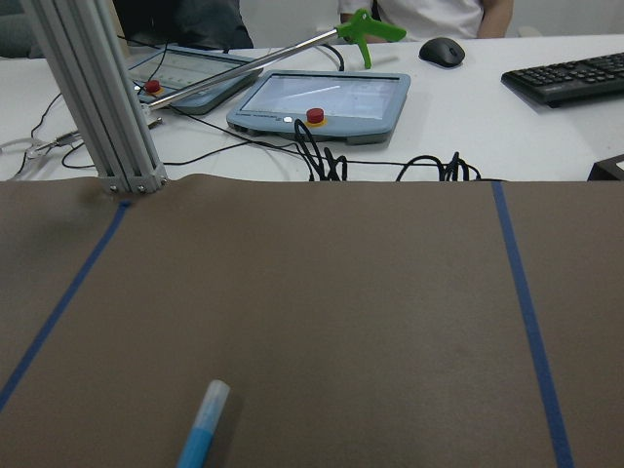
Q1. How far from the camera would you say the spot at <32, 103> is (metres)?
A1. That's 0.985 m.

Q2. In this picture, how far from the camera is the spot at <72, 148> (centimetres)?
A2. Estimated at 82.1 cm.

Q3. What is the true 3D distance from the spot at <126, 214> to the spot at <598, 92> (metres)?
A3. They're about 0.786 m apart.

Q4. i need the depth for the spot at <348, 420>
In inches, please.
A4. Looks like 12.1 in.

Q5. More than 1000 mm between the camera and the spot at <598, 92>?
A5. nope

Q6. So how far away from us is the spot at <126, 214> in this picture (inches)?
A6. Looks like 19.4 in.

